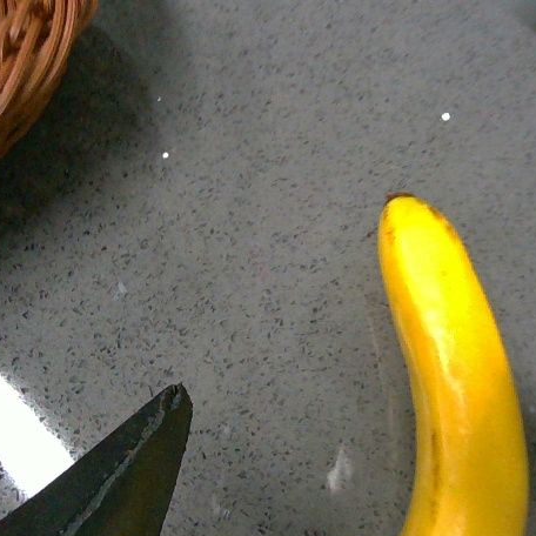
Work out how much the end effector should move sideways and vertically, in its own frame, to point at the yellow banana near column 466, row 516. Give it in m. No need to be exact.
Right by 0.04 m, then down by 0.07 m
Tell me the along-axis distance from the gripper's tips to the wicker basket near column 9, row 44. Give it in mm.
102 mm
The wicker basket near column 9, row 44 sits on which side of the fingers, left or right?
Left
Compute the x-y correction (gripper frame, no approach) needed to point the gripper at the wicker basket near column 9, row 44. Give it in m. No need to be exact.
Left by 0.12 m, then up by 0.06 m
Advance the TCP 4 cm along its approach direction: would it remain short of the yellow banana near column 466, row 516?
No
